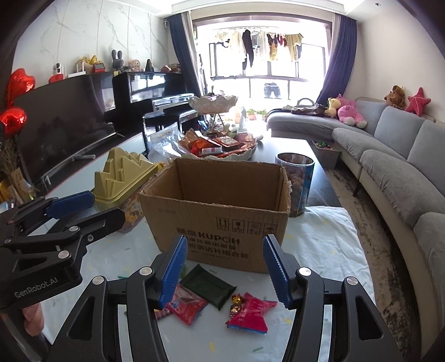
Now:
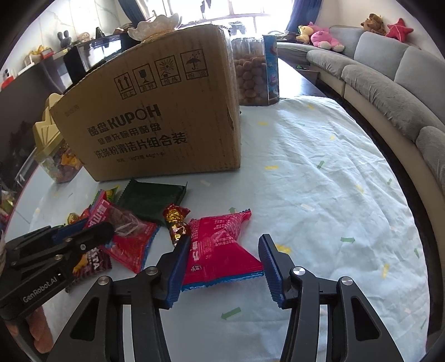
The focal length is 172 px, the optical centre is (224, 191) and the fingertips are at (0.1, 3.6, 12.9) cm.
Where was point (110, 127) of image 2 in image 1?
[198, 235]
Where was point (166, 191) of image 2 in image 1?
[223, 285]
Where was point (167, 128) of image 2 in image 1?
[239, 250]
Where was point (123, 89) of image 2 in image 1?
[220, 225]
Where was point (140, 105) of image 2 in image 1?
[228, 236]
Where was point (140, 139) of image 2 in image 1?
[217, 248]
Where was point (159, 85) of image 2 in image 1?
[246, 232]
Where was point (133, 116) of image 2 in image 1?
[219, 238]
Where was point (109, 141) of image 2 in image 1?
[193, 240]
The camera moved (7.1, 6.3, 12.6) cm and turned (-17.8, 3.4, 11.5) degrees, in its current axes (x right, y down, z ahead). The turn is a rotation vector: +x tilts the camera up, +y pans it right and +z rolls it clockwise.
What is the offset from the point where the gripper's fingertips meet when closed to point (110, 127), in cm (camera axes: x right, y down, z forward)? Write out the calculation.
Same point in image 1: (198, 235)
Lens distortion: too large to triangulate
Depth by eye ≈ 14.3 cm
Right of the camera ≈ -12.1 cm
Down from the camera ≈ -6.8 cm
Offset = (right, down, depth) − fingertips = (-12.1, -6.8, 14.3) − (0.1, 3.6, 12.9) = (-12.2, -10.4, 1.4) cm
Between the fingers? no
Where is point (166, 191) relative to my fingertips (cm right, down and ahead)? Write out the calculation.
Same point in image 1: (223, 285)
Lens distortion: too large to triangulate
Depth by eye ≈ 17.8 cm
Right of the camera ≈ -6.3 cm
Down from the camera ≈ 0.0 cm
Offset = (right, down, depth) − fingertips = (-6.3, 0.0, 17.8) − (0.1, 3.6, 12.9) = (-6.4, -3.6, 4.9) cm
Between the fingers? no
